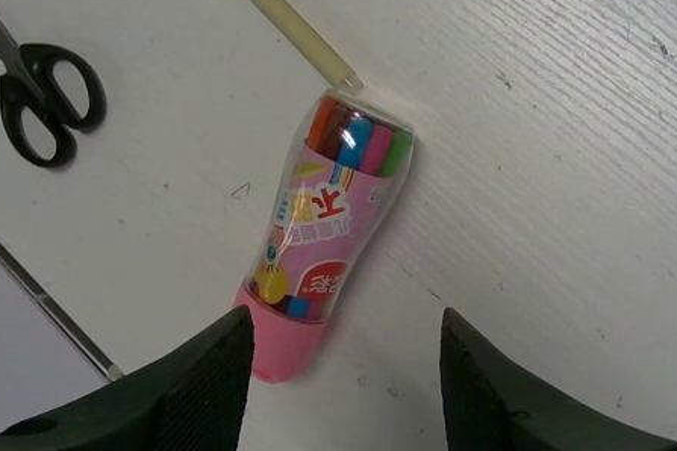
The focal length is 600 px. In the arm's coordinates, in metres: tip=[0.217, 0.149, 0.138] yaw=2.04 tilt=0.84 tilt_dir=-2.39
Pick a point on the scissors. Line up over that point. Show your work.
Scissors: at (37, 94)
Going straight down, the gripper lands at: (439, 267)
Offset right in the image ≈ -0.220 m
Offset up in the image ≈ 0.086 m
Image right, in the arm's axes = (cos(yaw), sin(yaw)) = (cos(2.04), sin(2.04)) = (-0.452, 0.892)
Image up, in the arm's axes = (-sin(yaw), cos(yaw)) = (-0.892, -0.452)
Move = offset right × image right + offset up × image up = -0.220 × (-0.452, 0.892) + 0.086 × (-0.892, -0.452) = (0.023, -0.235) m
New position = tip + move = (0.217, 0.149) + (0.023, -0.235) = (0.240, -0.086) m
Length of the move = √(0.023² + (-0.235)²) = 0.236 m
Lined up before moving (within 0.02 m)? 0.236 ≥ 0.02, so no
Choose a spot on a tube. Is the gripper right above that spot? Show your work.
Tube: at (323, 238)
Going straight down, the gripper lands at: (439, 267)
Offset right in the image ≈ -0.041 m
Offset up in the image ≈ 0.014 m
Image right, in the arm's axes = (cos(yaw), sin(yaw)) = (cos(2.04), sin(2.04)) = (-0.452, 0.892)
Image up, in the arm's axes = (-sin(yaw), cos(yaw)) = (-0.892, -0.452)
Move = offset right × image right + offset up × image up = -0.041 × (-0.452, 0.892) + 0.014 × (-0.892, -0.452) = (0.006, -0.043) m
New position = tip + move = (0.217, 0.149) + (0.006, -0.043) = (0.223, 0.106) m
Length of the move = √(0.006² + (-0.043)²) = 0.043 m
Lined up (within 0.02 m)? 0.043 ≥ 0.02, so no
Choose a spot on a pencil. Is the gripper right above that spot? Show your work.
Pencil: at (271, 0)
Going straight down, the gripper lands at: (439, 267)
Offset right in the image ≈ -0.079 m
Offset up in the image ≈ 0.122 m
Image right, in the arm's axes = (cos(yaw), sin(yaw)) = (cos(2.04), sin(2.04)) = (-0.452, 0.892)
Image up, in the arm's axes = (-sin(yaw), cos(yaw)) = (-0.892, -0.452)
Move = offset right × image right + offset up × image up = -0.079 × (-0.452, 0.892) + 0.122 × (-0.892, -0.452) = (-0.073, -0.126) m
New position = tip + move = (0.217, 0.149) + (-0.073, -0.126) = (0.144, 0.023) m
Length of the move = √((-0.073)² + (-0.126)²) = 0.146 m
Lined up (within 0.02 m)? 0.146 ≥ 0.02, so no
